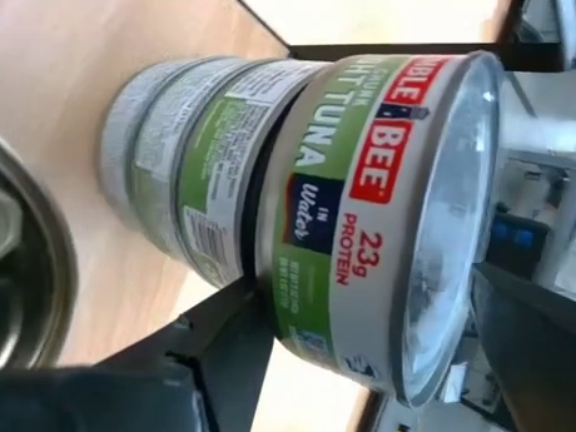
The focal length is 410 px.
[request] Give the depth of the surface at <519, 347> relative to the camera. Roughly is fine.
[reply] 78 millimeters.
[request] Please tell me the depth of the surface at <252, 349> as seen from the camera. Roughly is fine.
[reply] 87 millimeters.
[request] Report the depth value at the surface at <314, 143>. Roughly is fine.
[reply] 88 millimeters.
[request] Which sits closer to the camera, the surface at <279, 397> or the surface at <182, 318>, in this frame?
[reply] The surface at <182, 318>.
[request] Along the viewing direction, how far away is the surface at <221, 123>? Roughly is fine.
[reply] 114 millimeters.
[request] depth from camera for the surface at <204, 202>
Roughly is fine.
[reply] 112 millimeters.
